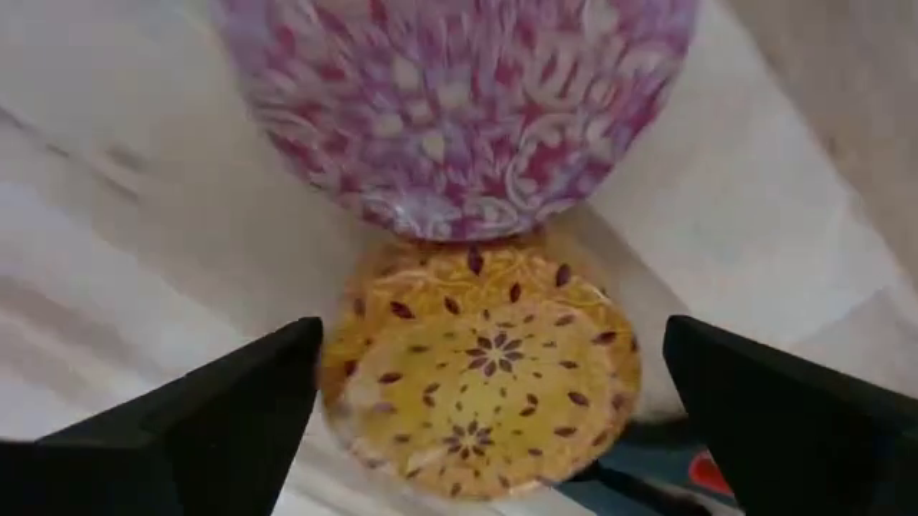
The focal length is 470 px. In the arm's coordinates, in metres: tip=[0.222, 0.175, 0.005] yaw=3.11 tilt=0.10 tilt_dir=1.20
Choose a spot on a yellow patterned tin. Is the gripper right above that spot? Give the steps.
Yellow patterned tin: at (481, 374)
Spot straight below the gripper: (501, 338)
Error right in the image ≈ -0.005 m
Error up in the image ≈ 0.008 m (as if seen from straight overhead; perspective puts the point's pixel below the landing spot)
Image right, in the arm's axes = (cos(yaw), sin(yaw)) = (cos(3.11), sin(3.11)) = (-1.000, 0.032)
Image up, in the arm's axes = (-sin(yaw), cos(yaw)) = (-0.032, -1.000)
Move = error right × image right + error up × image up = -0.005 × (-1.000, 0.032) + 0.008 × (-0.032, -1.000) = (0.005, -0.008) m
New position = tip + move = (0.222, 0.175) + (0.005, -0.008) = (0.227, 0.167) m
Distance to move = √(0.005² + (-0.008)²) = 0.009 m
Lined up (within 0.02 m)? 0.009 < 0.02, so yes
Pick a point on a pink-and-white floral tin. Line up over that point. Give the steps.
Pink-and-white floral tin: at (459, 106)
Spot straight below the gripper: (501, 338)
Error right in the image ≈ -0.009 m
Error up in the image ≈ 0.056 m
Image right, in the arm's axes = (cos(yaw), sin(yaw)) = (cos(3.11), sin(3.11)) = (-1.000, 0.032)
Image up, in the arm's axes = (-sin(yaw), cos(yaw)) = (-0.032, -1.000)
Move = error right × image right + error up × image up = -0.009 × (-1.000, 0.032) + 0.056 × (-0.032, -1.000) = (0.007, -0.056) m
New position = tip + move = (0.222, 0.175) + (0.007, -0.056) = (0.229, 0.119) m
Distance to move = √(0.007² + (-0.056)²) = 0.056 m
Already lined up (within 0.02 m)? 0.056 ≥ 0.02, so no
